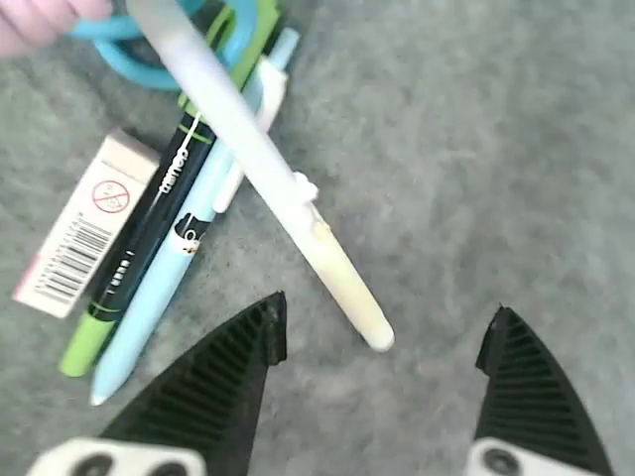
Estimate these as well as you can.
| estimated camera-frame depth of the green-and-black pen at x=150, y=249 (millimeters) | 144 |
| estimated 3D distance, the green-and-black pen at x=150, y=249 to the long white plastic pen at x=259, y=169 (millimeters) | 46 |
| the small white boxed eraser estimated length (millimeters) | 58 |
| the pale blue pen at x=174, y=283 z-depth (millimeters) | 149 |
